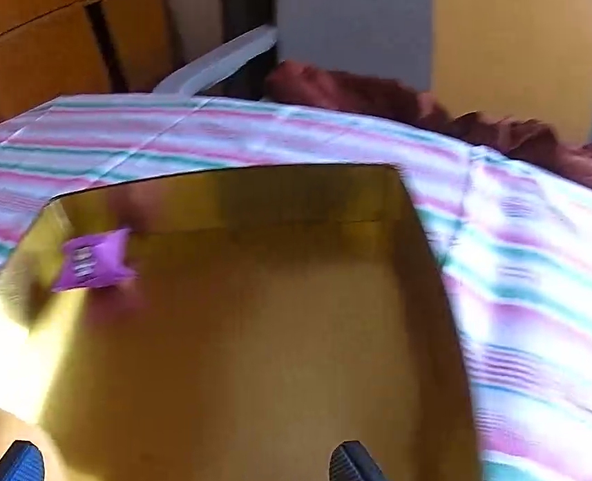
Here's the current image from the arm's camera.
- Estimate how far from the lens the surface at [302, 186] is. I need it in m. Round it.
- About 0.31 m.
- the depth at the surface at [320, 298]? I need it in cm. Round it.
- About 27 cm.
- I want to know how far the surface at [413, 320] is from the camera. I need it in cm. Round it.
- About 25 cm.
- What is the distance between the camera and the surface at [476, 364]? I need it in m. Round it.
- About 0.23 m.
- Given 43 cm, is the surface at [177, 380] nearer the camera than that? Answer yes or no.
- Yes.
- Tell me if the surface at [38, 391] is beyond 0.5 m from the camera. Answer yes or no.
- No.
